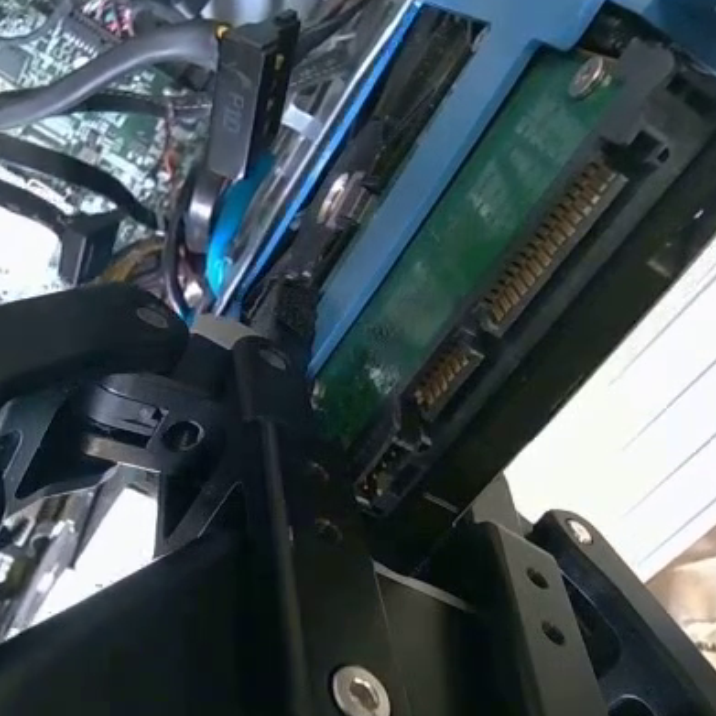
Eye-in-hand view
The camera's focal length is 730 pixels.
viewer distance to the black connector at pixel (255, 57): 10.8cm
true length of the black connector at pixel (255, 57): 2.3cm
